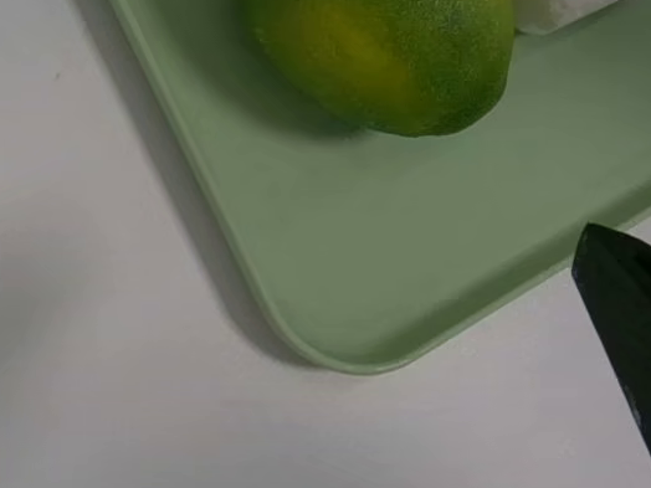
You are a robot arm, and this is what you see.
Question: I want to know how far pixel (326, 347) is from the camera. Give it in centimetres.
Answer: 24.2 centimeters

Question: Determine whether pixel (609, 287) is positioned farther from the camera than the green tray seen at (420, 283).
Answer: No

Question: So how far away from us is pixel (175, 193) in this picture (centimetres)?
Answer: 23.1 centimeters

